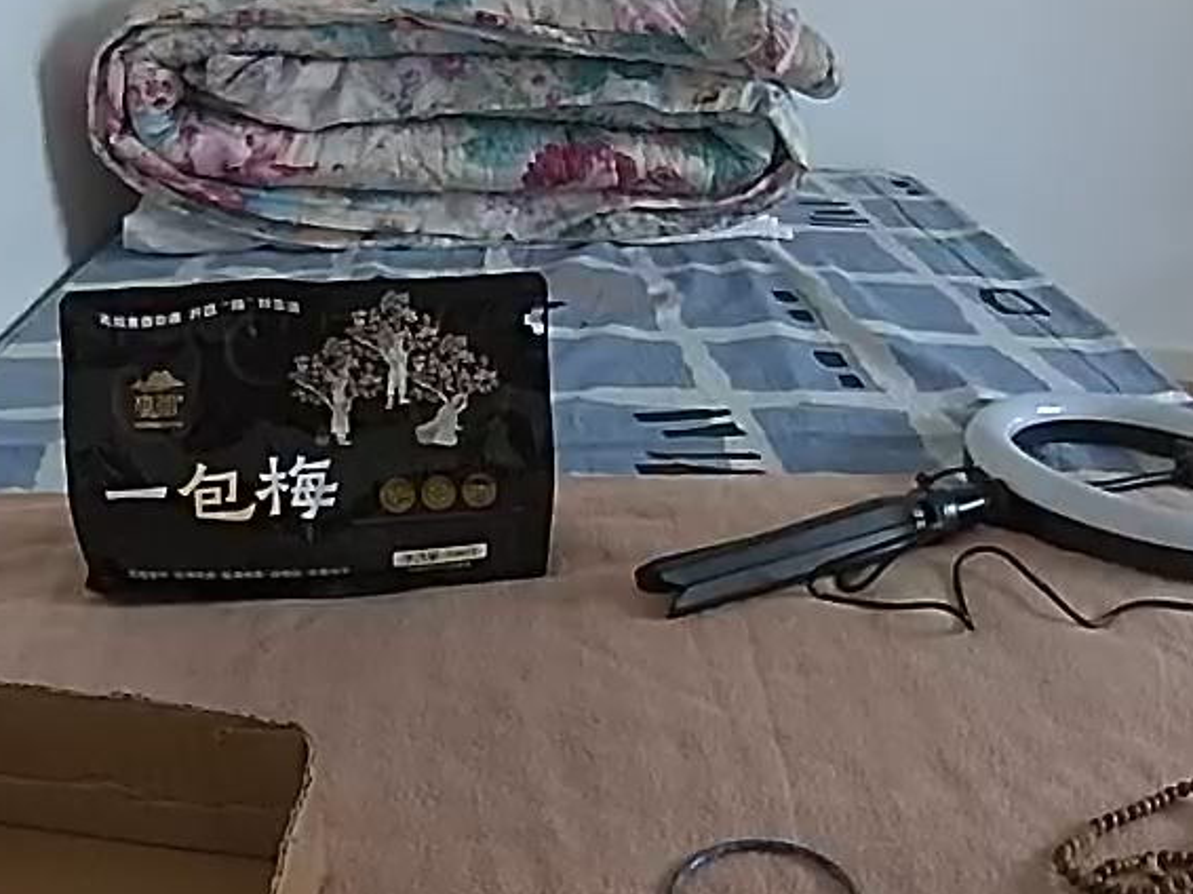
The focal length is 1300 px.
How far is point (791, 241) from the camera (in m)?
1.31
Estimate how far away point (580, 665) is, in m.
0.57
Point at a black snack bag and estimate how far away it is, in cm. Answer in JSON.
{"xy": [262, 437], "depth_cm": 60.1}
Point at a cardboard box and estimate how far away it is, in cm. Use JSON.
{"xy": [121, 854], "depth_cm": 44.8}
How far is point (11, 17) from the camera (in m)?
1.06
